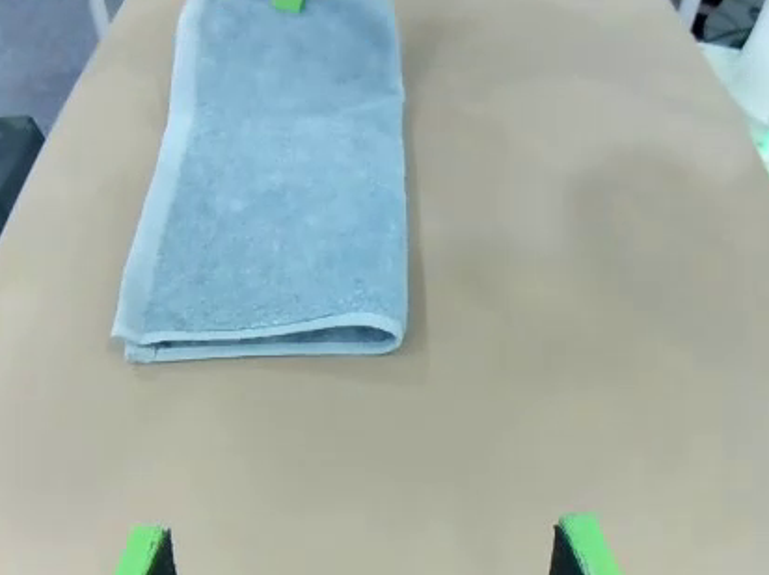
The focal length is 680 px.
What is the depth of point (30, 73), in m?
2.069
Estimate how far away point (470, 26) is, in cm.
57.9
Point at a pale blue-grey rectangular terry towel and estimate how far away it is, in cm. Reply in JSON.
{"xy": [267, 252], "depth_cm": 42.3}
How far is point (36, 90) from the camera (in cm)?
200.8
